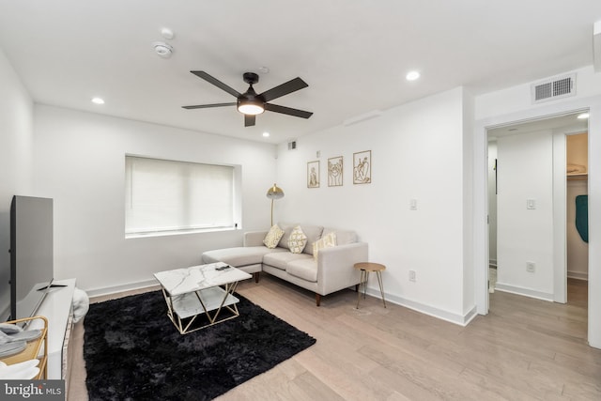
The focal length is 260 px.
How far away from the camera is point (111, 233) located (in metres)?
3.71

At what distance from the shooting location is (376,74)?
8.29 ft

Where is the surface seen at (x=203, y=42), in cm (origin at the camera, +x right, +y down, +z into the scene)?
(-75, -122, 201)

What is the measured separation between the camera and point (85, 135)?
354 centimetres

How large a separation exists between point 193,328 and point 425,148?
3.24 metres

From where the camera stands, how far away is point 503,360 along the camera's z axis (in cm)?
213

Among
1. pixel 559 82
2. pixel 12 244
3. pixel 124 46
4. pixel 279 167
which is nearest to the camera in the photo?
pixel 12 244

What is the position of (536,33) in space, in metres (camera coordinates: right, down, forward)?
(1.74, -1.23, 1.91)

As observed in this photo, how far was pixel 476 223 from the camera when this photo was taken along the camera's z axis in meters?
3.04

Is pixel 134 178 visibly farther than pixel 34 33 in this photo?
Yes

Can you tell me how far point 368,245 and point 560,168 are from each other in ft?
8.86

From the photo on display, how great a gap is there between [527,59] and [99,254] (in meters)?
5.35

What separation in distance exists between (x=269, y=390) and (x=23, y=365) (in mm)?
1346

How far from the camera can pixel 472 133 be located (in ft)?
9.96

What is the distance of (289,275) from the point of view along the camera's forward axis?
366 centimetres

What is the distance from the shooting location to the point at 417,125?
10.3ft

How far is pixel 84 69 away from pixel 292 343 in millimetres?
3201

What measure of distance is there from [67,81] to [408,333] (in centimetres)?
429

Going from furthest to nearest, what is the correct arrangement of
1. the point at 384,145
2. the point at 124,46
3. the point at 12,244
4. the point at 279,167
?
the point at 279,167
the point at 384,145
the point at 124,46
the point at 12,244

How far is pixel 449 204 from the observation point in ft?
9.41

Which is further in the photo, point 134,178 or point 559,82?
point 134,178

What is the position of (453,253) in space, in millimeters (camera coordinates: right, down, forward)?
(1668, 575, 2836)

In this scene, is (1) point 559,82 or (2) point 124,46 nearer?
(2) point 124,46
